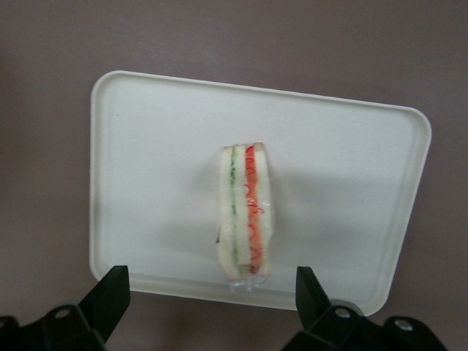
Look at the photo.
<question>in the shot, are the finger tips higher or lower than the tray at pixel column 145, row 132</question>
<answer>lower</answer>
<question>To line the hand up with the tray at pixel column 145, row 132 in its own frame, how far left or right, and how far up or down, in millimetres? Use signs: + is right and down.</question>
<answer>(-91, -78)</answer>
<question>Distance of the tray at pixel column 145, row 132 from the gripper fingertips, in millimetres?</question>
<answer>217</answer>
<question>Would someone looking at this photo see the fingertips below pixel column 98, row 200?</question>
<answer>yes</answer>
